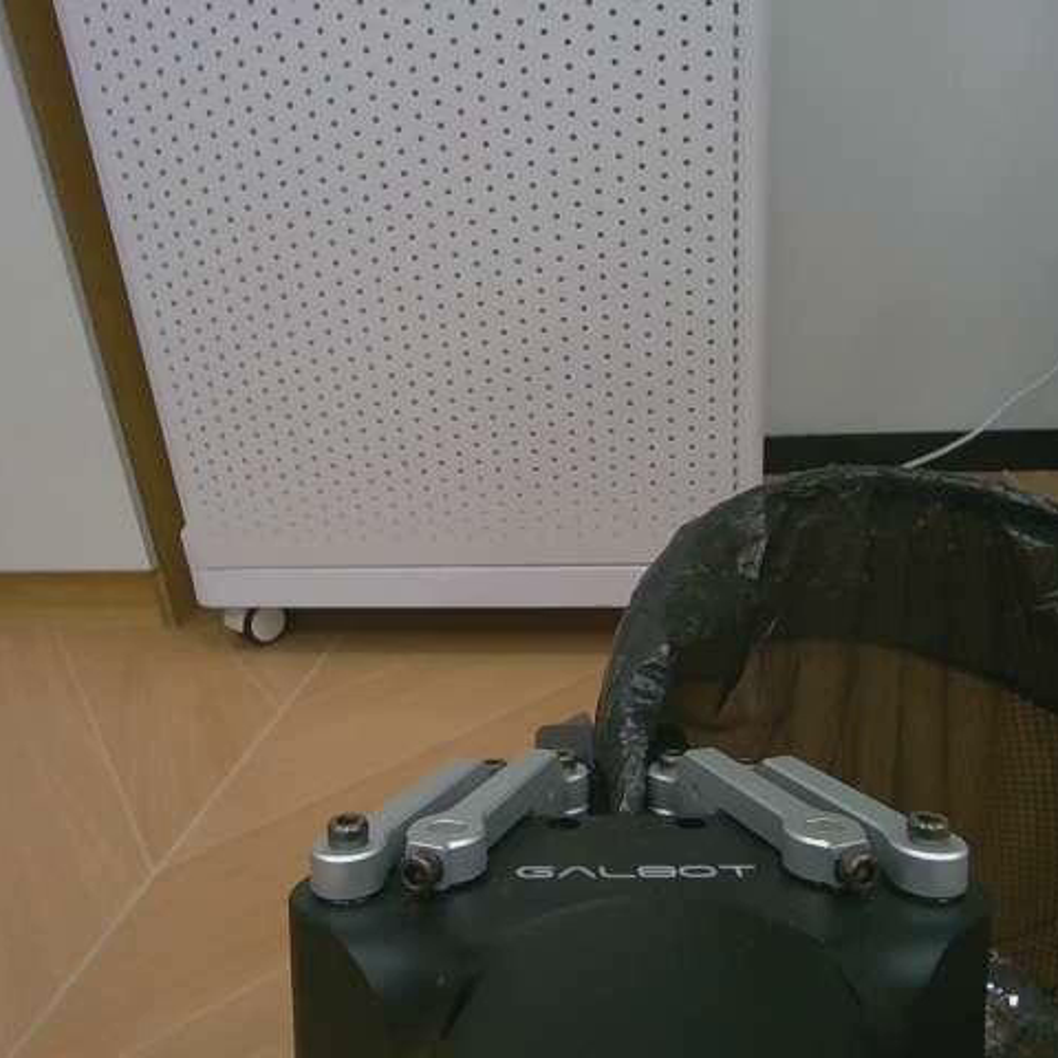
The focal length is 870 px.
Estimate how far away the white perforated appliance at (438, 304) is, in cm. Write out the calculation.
Physical size ~ 53.3 cm
Endpoints: (133, 304), (759, 304)
Apparent size = 759 - 133 = 626 px
Distance from the camera = focal length * physical size / apparent size = 870 * 53.3 / 626 = 74.1 cm
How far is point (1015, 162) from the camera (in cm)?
106.8
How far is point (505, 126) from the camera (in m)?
0.66
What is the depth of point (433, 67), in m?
0.65
